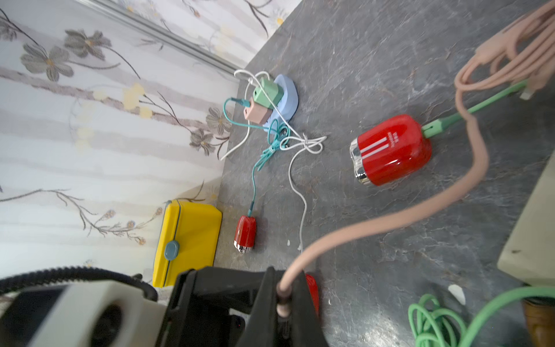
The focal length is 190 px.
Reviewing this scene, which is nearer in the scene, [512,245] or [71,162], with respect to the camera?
[512,245]

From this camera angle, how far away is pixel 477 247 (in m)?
0.143

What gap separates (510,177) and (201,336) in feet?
0.790

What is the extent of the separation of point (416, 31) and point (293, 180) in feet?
0.800

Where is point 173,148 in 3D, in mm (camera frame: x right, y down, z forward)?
(-390, -68, 705)

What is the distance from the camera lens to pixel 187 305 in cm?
13.7

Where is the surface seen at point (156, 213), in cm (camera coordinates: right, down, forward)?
(-43.3, 14.6, 67.3)

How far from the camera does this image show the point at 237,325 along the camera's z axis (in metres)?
0.166

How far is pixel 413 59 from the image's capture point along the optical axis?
20.9 cm

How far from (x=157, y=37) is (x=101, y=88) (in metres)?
0.238

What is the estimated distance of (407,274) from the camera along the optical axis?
17.6 cm

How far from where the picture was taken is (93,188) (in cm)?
58.5

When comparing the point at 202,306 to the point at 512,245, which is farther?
the point at 202,306

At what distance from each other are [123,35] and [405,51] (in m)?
0.812

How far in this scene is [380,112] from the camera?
23.0cm

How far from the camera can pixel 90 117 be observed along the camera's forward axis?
1.910 feet

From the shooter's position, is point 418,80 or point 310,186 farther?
point 310,186
